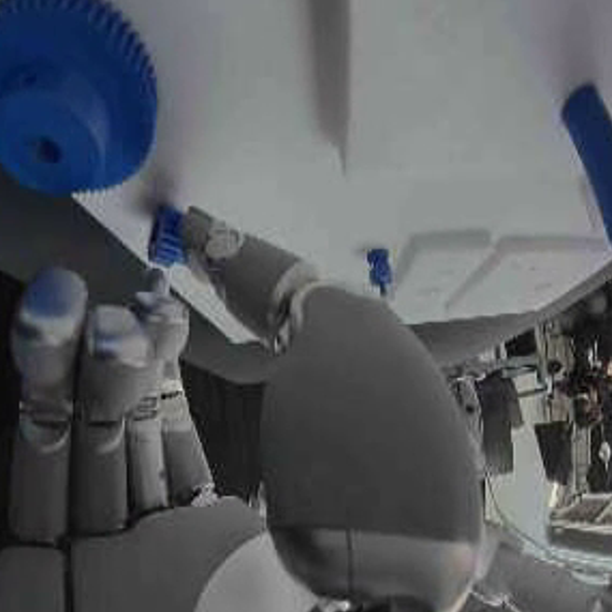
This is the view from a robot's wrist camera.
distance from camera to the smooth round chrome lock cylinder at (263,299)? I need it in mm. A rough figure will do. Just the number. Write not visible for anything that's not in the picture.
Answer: not visible
Where in the image do you see a blue gear, and how far from the camera (in mm)? Write not visible for anything that's not in the picture.
Answer: (61,82), 44mm
